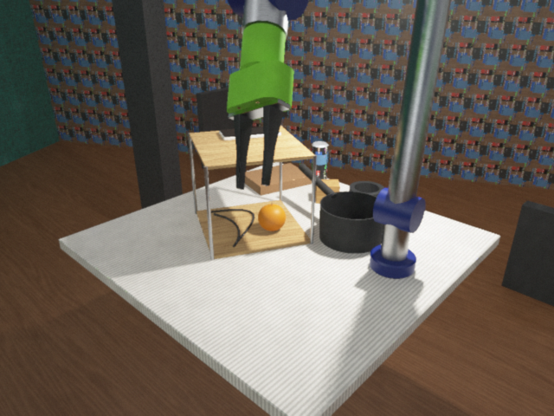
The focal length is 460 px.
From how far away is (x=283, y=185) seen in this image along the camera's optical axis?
146.9 cm

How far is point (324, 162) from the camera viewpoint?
4.890ft

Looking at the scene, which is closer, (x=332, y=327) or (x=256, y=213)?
(x=332, y=327)

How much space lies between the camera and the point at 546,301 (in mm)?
2351

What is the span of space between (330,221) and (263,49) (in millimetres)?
601

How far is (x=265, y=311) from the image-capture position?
0.931 meters

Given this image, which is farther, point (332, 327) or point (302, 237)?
point (302, 237)

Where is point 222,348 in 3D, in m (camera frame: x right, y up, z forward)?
(-0.098, -0.256, 0.837)

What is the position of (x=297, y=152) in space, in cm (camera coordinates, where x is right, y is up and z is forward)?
(4.8, 13.3, 109.2)

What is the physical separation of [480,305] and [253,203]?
1.566 metres

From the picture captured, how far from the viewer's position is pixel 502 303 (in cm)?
236.0

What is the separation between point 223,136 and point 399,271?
0.545 meters

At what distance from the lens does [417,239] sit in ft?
3.912

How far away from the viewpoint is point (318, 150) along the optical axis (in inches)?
57.88

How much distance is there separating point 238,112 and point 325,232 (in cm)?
59.6

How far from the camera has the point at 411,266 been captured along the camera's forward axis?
1.026 meters

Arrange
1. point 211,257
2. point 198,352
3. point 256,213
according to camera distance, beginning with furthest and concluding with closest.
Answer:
point 256,213, point 211,257, point 198,352
